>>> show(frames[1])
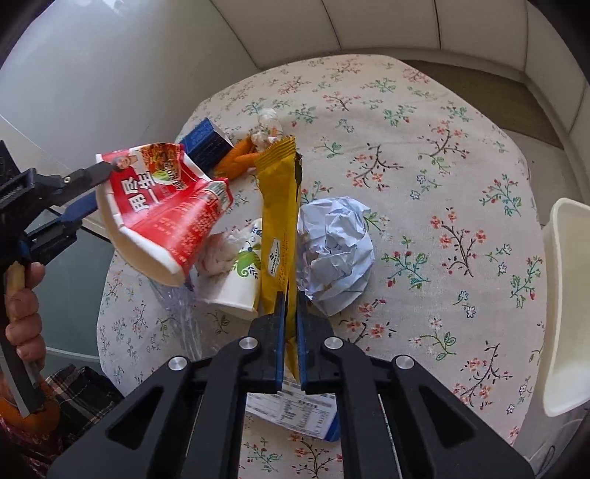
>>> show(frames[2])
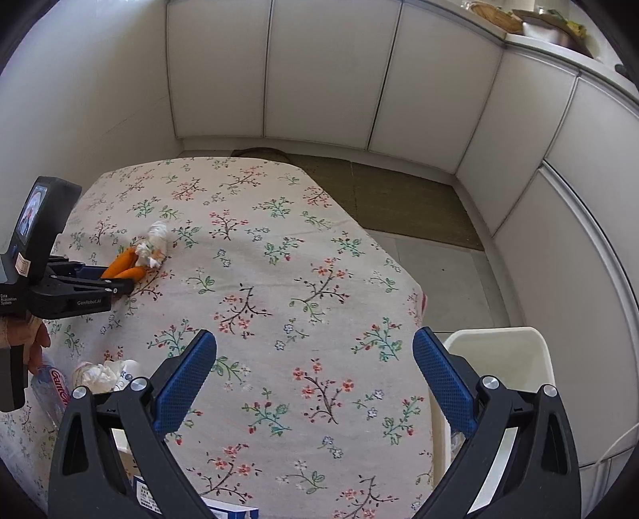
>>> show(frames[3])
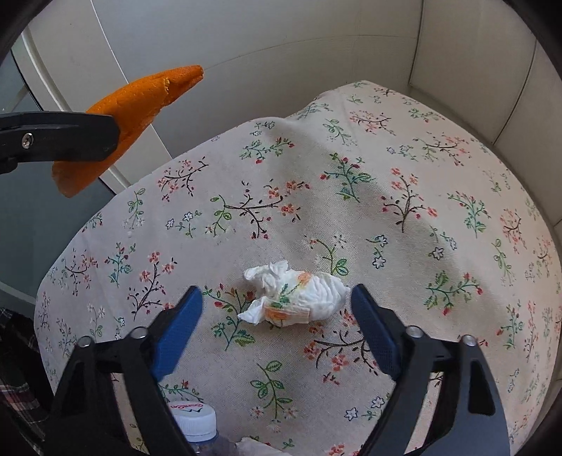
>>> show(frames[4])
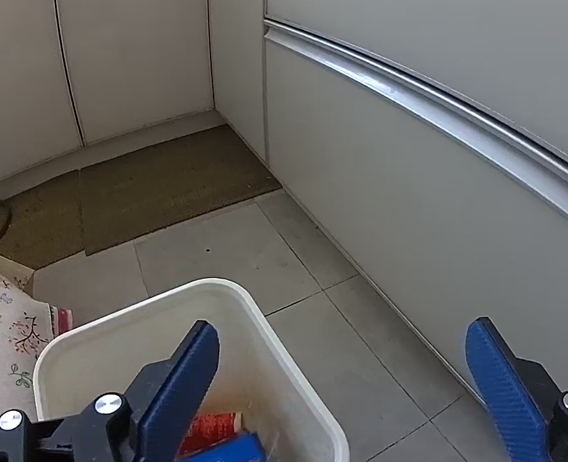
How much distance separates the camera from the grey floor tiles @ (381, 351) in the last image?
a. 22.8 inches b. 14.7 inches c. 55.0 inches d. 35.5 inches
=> a
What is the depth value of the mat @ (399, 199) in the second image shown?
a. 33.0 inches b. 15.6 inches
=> a
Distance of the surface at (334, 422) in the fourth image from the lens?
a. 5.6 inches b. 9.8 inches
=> b
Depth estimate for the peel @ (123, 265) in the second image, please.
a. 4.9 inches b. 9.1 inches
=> b
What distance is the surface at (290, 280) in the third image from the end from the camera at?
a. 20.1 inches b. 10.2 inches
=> b
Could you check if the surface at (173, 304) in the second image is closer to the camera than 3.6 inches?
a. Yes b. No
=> b
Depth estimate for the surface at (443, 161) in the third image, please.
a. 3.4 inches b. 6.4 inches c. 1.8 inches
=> b
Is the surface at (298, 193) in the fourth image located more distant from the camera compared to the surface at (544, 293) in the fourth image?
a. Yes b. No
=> a
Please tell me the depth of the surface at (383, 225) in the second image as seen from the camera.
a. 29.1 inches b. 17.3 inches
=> a
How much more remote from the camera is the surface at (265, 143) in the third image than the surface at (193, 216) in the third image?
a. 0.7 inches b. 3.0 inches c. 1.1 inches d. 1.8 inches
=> c
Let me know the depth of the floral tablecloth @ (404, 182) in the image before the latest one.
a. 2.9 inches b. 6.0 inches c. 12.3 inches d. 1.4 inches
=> b
